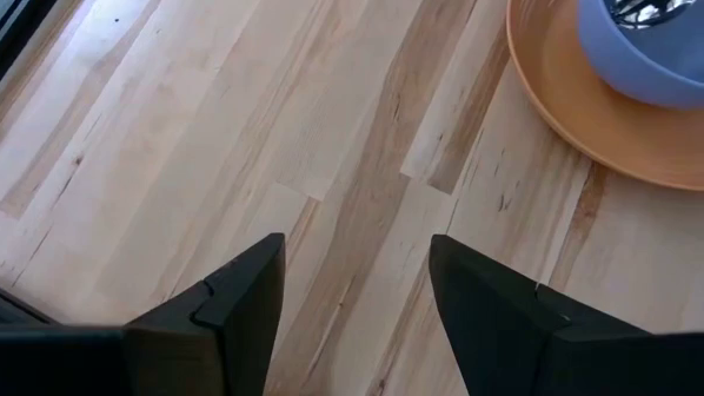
**Question:** Is the plate located at (642, 138) less than 30 inches from where the fingers end? (Y/N)
**Answer:** Y.

**Question:** Distance from the jaw tips to the bowl located at (648, 60) along the approach axis? No need to be exact. Reply in plain English.
**Answer:** 6 inches or so.

**Question:** Give the two-axis move, ignoring depth, that centers the gripper on the bowl located at (648, 60). No need to be exact. Reply in plain English.
**Answer:** 7 inches to the right and 2 inches up should do it.

